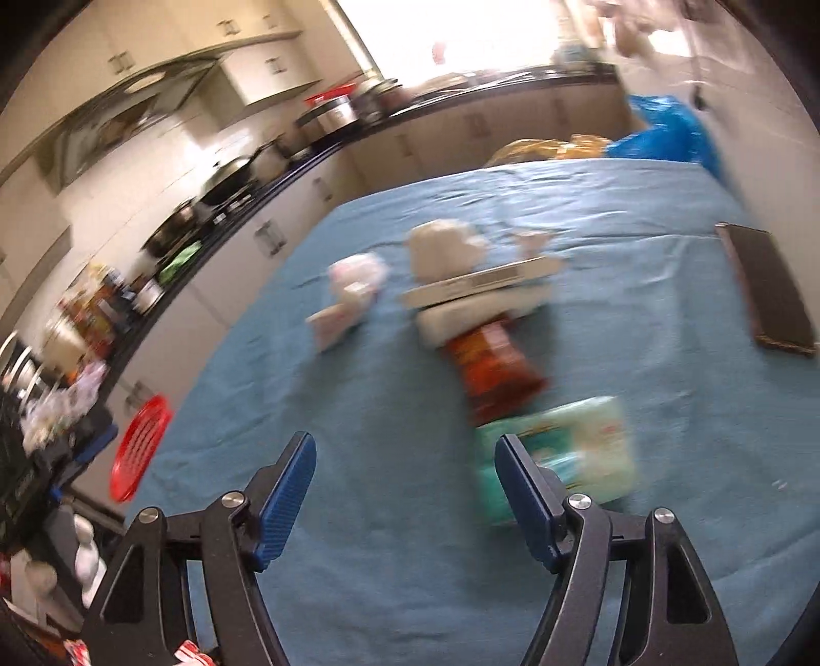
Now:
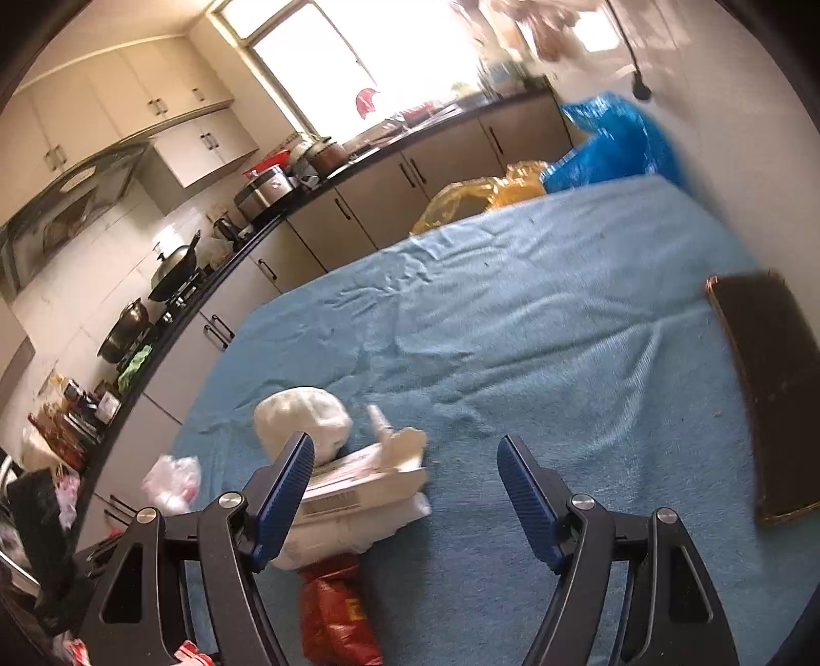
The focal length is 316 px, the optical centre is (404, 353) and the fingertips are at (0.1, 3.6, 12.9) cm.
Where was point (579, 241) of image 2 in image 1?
[638, 187]
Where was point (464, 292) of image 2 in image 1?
[553, 199]
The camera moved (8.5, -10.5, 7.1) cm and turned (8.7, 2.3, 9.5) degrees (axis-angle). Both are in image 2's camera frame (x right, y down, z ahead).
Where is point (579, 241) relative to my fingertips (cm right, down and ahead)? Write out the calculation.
In image 1: (638, 187)
Lens distortion: too large to triangulate
Depth ≈ 24.5 cm
Right of the camera ≈ 16.2 cm
Down from the camera ≈ -10.4 cm
Offset = (right, down, depth) - fingertips = (16.2, -10.4, 24.5) - (0.1, 3.6, 12.9) = (16.1, -14.0, 11.6) cm
Would the fingertips close on that exact spot? no
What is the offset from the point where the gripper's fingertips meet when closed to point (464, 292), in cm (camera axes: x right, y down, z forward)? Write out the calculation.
In image 1: (553, 199)
Lens distortion: too large to triangulate
Depth ≈ 27.7 cm
Right of the camera ≈ 5.4 cm
Down from the camera ≈ -5.6 cm
Offset = (right, down, depth) - fingertips = (5.4, -5.6, 27.7) - (0.1, 3.6, 12.9) = (5.3, -9.2, 14.8) cm
Would the fingertips close on that exact spot? no
